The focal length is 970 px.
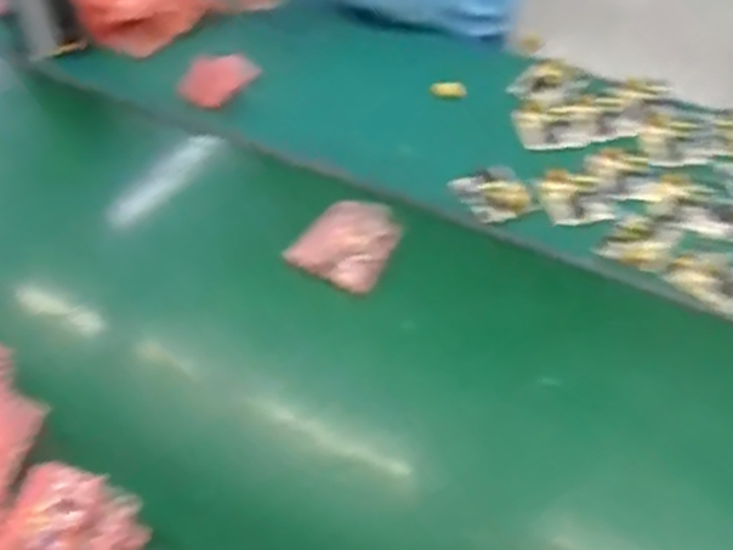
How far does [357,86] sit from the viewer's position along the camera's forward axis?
4.283 ft

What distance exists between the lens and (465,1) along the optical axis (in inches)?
55.49

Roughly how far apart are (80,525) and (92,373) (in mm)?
913

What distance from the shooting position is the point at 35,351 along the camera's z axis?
165.8 centimetres

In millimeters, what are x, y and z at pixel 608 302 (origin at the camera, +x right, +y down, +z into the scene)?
(241, 27, 974)

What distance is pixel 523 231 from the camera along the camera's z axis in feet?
3.640

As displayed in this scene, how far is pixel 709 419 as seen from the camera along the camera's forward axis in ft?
3.192

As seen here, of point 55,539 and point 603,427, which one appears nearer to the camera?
point 55,539

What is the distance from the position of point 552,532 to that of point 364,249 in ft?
1.175

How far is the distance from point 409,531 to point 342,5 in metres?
0.760

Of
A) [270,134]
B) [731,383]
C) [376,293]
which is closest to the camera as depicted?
[731,383]

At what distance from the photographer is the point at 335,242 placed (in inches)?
43.13

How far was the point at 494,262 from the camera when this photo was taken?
0.997 metres

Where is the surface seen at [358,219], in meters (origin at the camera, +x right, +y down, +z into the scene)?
(-0.009, -0.064, 1.094)

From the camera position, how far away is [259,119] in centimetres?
128.0

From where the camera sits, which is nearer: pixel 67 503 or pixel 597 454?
pixel 67 503

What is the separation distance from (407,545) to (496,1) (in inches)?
30.89

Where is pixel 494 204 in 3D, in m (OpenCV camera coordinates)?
(0.150, -0.083, 1.139)

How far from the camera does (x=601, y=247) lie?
1091mm

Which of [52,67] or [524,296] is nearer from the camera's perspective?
[524,296]

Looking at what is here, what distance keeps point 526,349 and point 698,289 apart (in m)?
0.209

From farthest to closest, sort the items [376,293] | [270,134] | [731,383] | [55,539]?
1. [270,134]
2. [376,293]
3. [731,383]
4. [55,539]

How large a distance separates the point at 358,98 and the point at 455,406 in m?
0.469
